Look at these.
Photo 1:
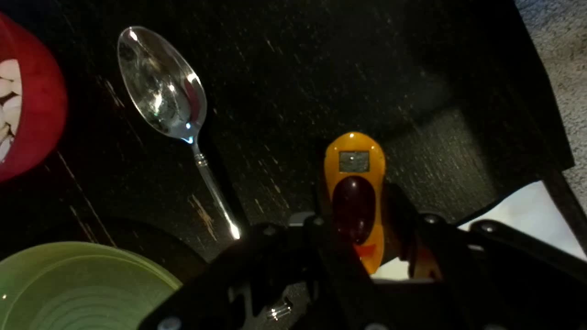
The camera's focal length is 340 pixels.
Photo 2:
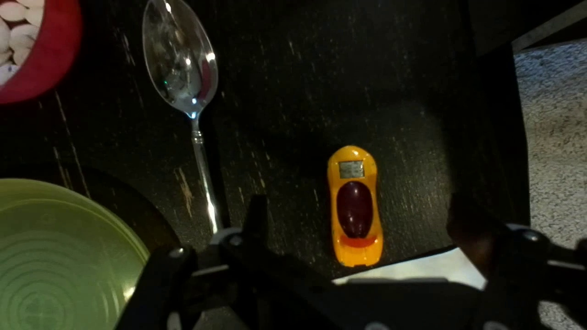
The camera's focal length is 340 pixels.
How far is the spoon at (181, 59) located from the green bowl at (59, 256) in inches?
6.2 in
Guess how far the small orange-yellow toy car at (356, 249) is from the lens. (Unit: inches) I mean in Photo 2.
7.9 in
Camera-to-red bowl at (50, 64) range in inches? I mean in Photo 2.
7.9 in
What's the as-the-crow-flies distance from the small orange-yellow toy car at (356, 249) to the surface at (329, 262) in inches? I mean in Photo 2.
1.1 in
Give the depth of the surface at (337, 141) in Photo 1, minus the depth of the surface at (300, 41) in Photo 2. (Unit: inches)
-1.5 in
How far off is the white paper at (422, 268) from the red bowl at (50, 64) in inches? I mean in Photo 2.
10.3 in
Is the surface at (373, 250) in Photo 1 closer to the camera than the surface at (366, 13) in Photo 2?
Yes
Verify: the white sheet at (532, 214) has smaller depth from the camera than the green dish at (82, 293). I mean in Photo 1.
Yes
